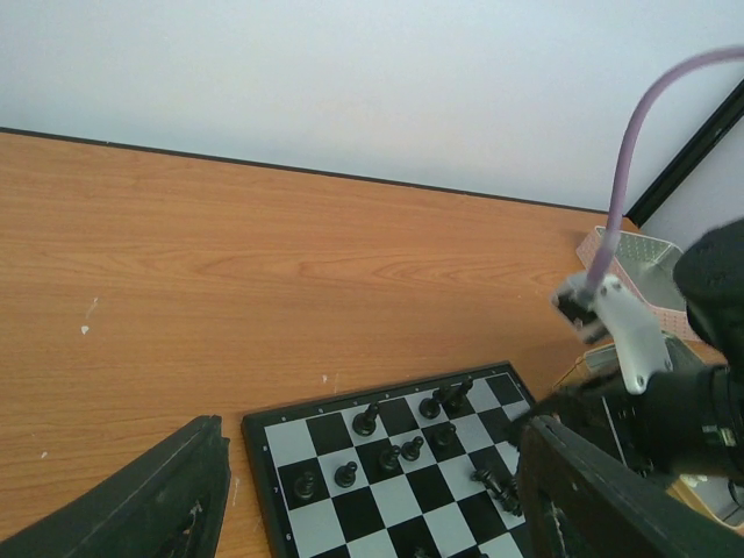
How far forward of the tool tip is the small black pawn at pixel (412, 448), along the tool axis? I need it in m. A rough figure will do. Around 0.20 m
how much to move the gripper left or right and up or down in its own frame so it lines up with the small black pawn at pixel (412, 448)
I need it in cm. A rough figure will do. Right by 3 cm, down by 20 cm
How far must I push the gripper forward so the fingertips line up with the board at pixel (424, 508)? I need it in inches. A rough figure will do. Around 7 in
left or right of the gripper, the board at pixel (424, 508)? Right
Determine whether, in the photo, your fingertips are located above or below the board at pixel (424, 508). Above
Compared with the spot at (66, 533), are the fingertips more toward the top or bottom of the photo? Top
